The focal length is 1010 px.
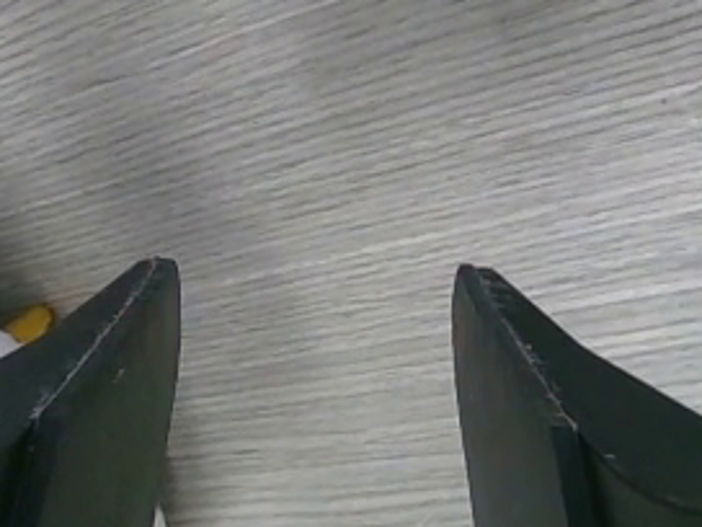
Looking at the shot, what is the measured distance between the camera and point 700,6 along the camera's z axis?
0.541 feet

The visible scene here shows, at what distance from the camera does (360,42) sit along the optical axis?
188 mm

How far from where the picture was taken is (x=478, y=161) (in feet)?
0.638

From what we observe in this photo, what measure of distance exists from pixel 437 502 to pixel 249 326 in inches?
2.48

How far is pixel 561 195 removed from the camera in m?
0.193

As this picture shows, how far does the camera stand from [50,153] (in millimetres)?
228

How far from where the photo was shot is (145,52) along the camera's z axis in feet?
0.669

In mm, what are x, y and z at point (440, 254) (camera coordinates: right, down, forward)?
(18, -2, 210)

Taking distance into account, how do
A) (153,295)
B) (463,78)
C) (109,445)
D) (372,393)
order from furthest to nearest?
1. (372,393)
2. (463,78)
3. (153,295)
4. (109,445)

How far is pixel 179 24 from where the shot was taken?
7.79 inches

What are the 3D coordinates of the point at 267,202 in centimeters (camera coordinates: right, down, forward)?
(-1.8, -1.3, 21.6)

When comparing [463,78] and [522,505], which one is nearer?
[522,505]

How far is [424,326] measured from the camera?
0.222 meters

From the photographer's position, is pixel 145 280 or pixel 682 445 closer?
pixel 682 445

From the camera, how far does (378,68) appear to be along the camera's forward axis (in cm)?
19.0

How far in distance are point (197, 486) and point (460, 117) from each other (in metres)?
0.138

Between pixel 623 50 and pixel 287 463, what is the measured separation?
0.138m

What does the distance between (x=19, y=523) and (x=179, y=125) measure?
0.144 metres

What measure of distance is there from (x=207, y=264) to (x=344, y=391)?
44mm

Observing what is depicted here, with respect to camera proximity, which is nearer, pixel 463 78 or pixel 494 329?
pixel 494 329

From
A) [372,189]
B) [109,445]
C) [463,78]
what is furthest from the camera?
[372,189]

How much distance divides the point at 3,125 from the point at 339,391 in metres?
0.099

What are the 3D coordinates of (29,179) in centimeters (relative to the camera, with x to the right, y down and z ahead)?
(-7.5, -2.0, 23.4)
